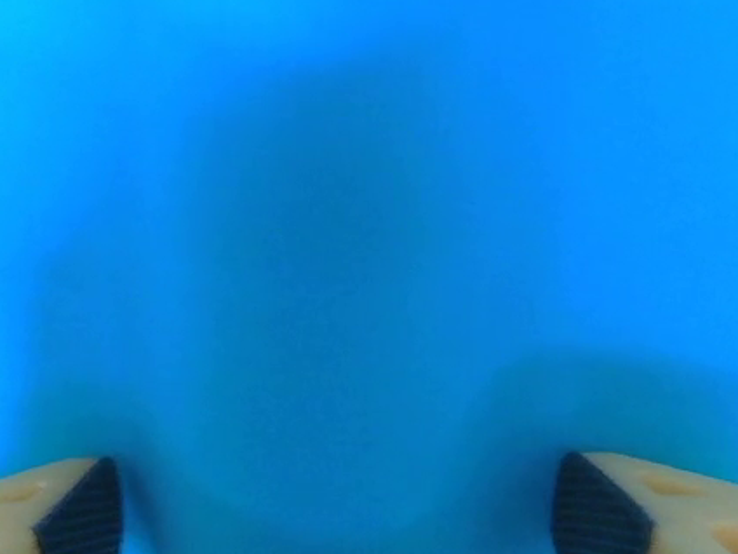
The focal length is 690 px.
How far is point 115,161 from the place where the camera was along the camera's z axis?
0.275ft

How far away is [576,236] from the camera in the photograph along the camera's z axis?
0.087 meters

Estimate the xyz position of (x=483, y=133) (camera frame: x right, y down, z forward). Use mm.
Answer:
(14, -18, 84)

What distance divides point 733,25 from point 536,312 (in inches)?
1.62

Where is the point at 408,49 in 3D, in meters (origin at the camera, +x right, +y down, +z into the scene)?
(0.005, -0.027, 0.081)

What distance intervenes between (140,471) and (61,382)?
0.053 ft

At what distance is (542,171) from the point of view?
85 mm

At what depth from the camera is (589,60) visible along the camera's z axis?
82mm

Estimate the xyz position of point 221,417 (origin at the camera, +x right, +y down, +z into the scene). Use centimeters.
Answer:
(-2.0, 1.9, 9.2)

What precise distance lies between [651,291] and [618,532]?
0.029 meters

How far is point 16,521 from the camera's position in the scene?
7.1 centimetres

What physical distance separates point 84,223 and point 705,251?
0.078 m

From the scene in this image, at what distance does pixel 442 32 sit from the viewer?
0.081 metres

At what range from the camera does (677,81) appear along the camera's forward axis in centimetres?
8.3

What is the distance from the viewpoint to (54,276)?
0.285 feet

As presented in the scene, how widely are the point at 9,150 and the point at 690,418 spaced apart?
0.309ft

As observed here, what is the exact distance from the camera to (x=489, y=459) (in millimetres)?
94
